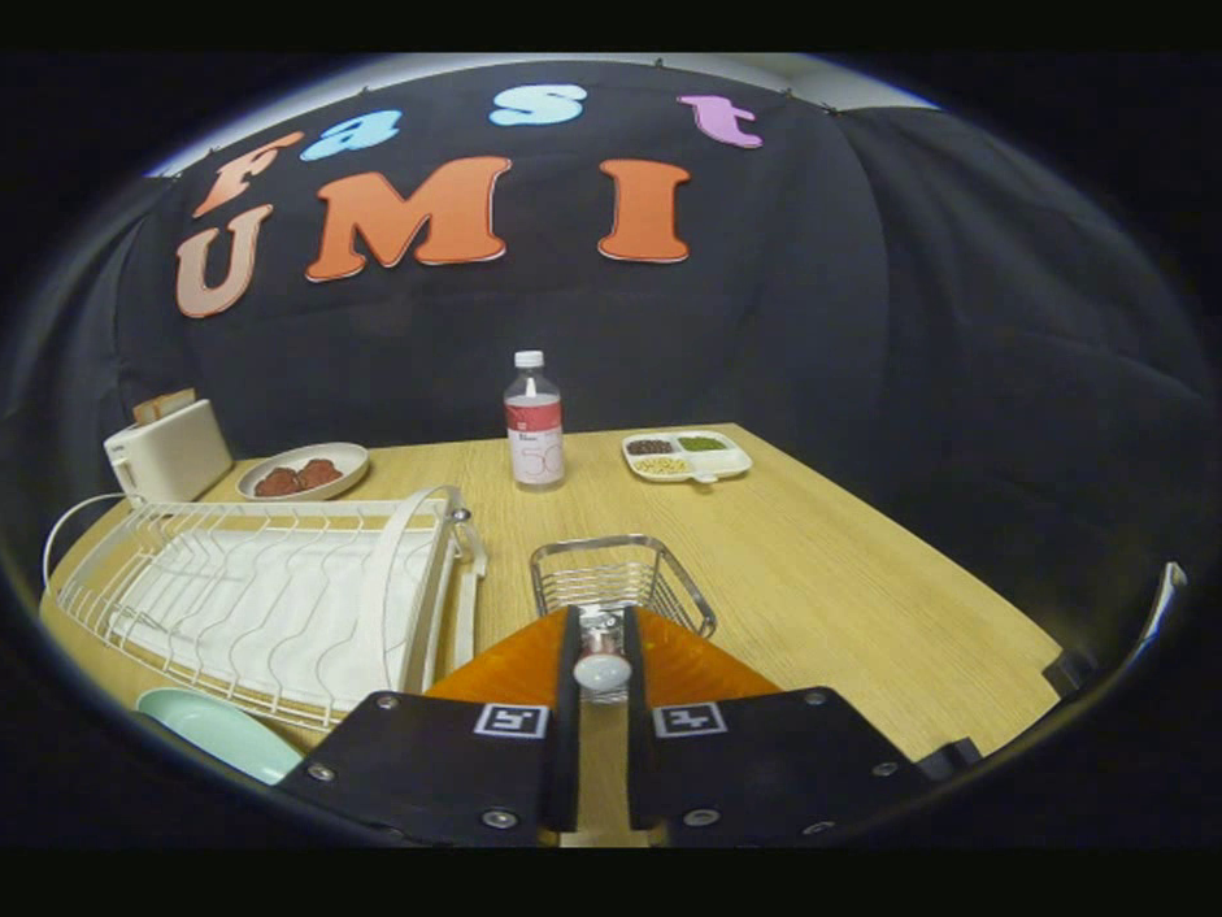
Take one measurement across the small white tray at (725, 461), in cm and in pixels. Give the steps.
True size ≈ 16.9 cm
Edge pixels: (623, 455), (748, 455)
Size in the image = 748 - 623 = 125 px
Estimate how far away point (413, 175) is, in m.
0.464
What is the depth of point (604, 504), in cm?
46.0
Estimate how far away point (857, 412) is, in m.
0.714
